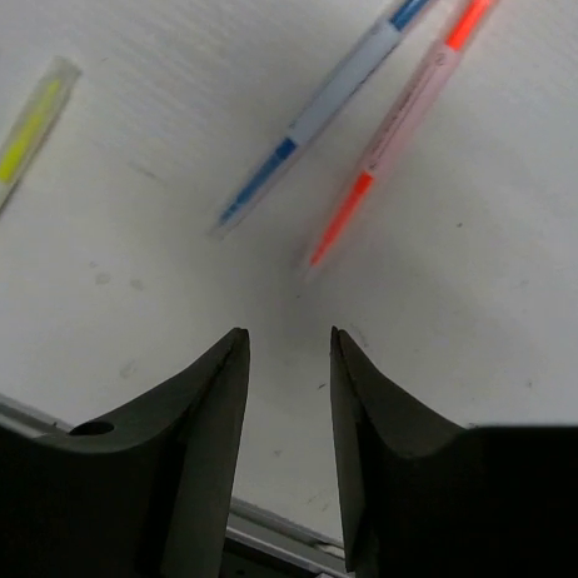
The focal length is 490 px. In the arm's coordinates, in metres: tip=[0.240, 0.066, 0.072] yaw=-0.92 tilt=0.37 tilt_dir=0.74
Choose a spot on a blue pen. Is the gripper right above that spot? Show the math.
Blue pen: pixel (390, 28)
Spot straight below the gripper: (300, 249)
Error right in the image ≈ 0.030 m
Error up in the image ≈ 0.083 m
Image right, in the arm's axes = (cos(yaw), sin(yaw)) = (cos(-0.92), sin(-0.92)) = (0.606, -0.796)
Image up, in the arm's axes = (-sin(yaw), cos(yaw)) = (0.796, 0.606)
Move = error right × image right + error up × image up = 0.030 × (0.606, -0.796) + 0.083 × (0.796, 0.606) = (0.084, 0.026) m
Target = tip + move = (0.240, 0.066) + (0.084, 0.026) = (0.324, 0.092) m
Length of the move = √(0.084² + 0.026²) = 0.088 m
Lined up (within 0.02 m)? 0.088 ≥ 0.02, so no
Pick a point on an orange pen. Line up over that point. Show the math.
Orange pen: pixel (429, 78)
Spot straight below the gripper: (300, 249)
Error right in the image ≈ 0.045 m
Error up in the image ≈ 0.067 m
Image right, in the arm's axes = (cos(yaw), sin(yaw)) = (cos(-0.92), sin(-0.92)) = (0.606, -0.796)
Image up, in the arm's axes = (-sin(yaw), cos(yaw)) = (0.796, 0.606)
Move = error right × image right + error up × image up = 0.045 × (0.606, -0.796) + 0.067 × (0.796, 0.606) = (0.081, 0.005) m
Target = tip + move = (0.240, 0.066) + (0.081, 0.005) = (0.321, 0.071) m
Length of the move = √(0.081² + 0.005²) = 0.081 m
Lined up to begin with (within 0.02 m)? 0.081 ≥ 0.02, so no
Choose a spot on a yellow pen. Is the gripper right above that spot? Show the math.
Yellow pen: pixel (35, 121)
Spot straight below the gripper: (300, 249)
Error right in the image ≈ -0.097 m
Error up in the image ≈ 0.051 m
Image right, in the arm's axes = (cos(yaw), sin(yaw)) = (cos(-0.92), sin(-0.92)) = (0.606, -0.796)
Image up, in the arm's axes = (-sin(yaw), cos(yaw)) = (0.796, 0.606)
Move = error right × image right + error up × image up = -0.097 × (0.606, -0.796) + 0.051 × (0.796, 0.606) = (-0.018, 0.108) m
Target = tip + move = (0.240, 0.066) + (-0.018, 0.108) = (0.222, 0.174) m
Length of the move = √((-0.018)² + 0.108²) = 0.109 m
Lined up (within 0.02 m)? 0.109 ≥ 0.02, so no
